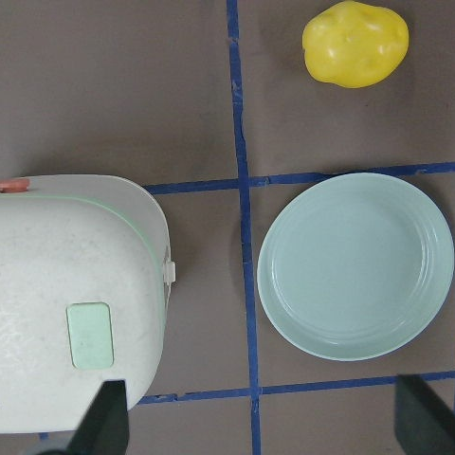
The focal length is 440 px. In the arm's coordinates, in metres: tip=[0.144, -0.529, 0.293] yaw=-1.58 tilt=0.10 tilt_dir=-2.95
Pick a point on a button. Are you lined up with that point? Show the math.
Button: pixel (92, 334)
Spot straight below the gripper: (232, 228)
Gap right in the image ≈ -0.094 m
Gap up in the image ≈ -0.028 m
Image right, in the arm's axes = (cos(yaw), sin(yaw)) = (cos(-1.58), sin(-1.58)) = (-0.009, -1.000)
Image up, in the arm's axes = (-sin(yaw), cos(yaw)) = (1.000, -0.009)
Move = gap right × image right + gap up × image up = -0.094 × (-0.009, -1.000) + (-0.028) × (1.000, -0.009) = (-0.027, 0.094) m
Target = tip + move = (0.144, -0.529) + (-0.027, 0.094) = (0.117, -0.435) m
Distance to move = √((-0.027)² + 0.094²) = 0.098 m
Lined up (within 0.02 m)? 0.098 ≥ 0.02, so no
